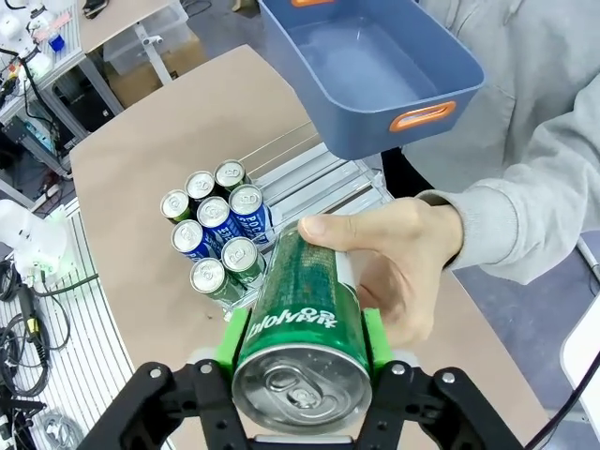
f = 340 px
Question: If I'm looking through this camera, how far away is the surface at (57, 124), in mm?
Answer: Maybe 1663 mm.

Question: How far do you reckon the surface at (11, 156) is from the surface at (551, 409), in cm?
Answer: About 396.1 cm apart.

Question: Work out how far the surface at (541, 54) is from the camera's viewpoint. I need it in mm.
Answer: Its depth is about 312 mm.

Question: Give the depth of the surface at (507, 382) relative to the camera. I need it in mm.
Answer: Around 478 mm.

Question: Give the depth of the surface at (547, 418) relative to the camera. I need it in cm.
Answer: 43.6 cm.

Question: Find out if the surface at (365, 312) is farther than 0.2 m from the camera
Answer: No

